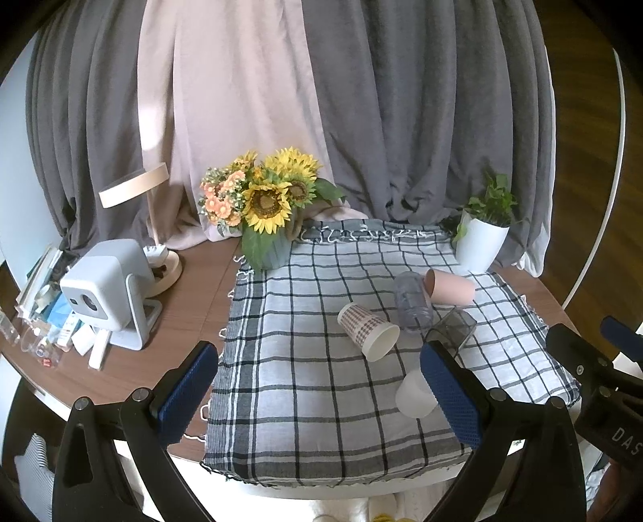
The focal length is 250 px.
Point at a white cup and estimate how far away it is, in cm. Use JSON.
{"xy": [373, 336], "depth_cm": 35.4}
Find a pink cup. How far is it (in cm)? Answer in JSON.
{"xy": [445, 287], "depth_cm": 45.2}
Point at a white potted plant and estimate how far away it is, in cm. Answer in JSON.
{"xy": [487, 216], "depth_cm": 49.3}
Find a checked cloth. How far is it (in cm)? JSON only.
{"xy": [302, 412], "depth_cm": 31.7}
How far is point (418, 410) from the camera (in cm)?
28.8
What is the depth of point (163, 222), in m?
0.642
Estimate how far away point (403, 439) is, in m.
0.275
